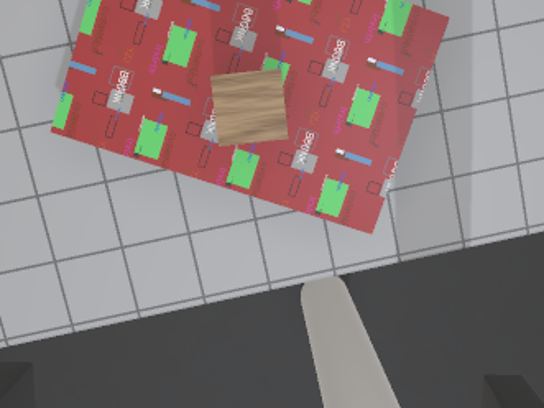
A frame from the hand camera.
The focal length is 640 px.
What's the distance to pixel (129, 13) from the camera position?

40.8 centimeters, roughly.

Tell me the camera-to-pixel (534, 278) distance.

The camera is 122.1 centimeters from pixel (534, 278).

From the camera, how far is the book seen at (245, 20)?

Roughly 41.1 centimeters.

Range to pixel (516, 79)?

Roughly 45.1 centimeters from the viewpoint.

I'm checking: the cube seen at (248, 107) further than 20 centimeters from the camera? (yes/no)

Yes.

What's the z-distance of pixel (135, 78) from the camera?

About 41.6 centimeters from the camera.

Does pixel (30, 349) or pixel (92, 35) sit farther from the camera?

Looks like pixel (30, 349).

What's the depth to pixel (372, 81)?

Roughly 42.1 centimeters.

